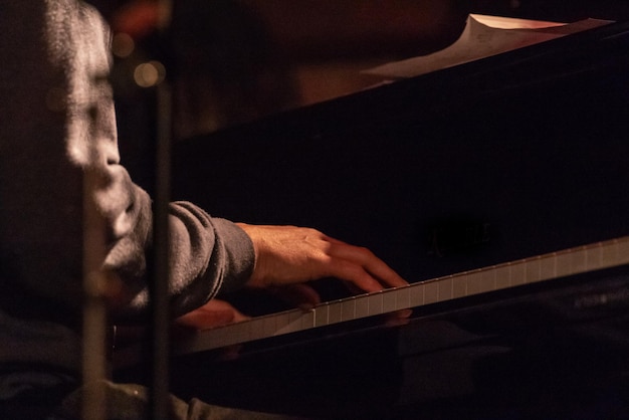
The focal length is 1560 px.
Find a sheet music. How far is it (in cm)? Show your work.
Position in the image: (484, 42)
Opposite edges: (364, 72), (607, 20)
Size in pixels = sqrt((607 - 364)^2 + (72 - 20)^2) = 249 px
Real size ≈ 28.0 cm
Depth = focal length * real size / size in pixels = 1560 * 28.0 / 249 = 175.4 cm
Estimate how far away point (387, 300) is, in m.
1.62
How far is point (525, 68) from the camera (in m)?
1.62
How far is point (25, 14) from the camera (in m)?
1.69
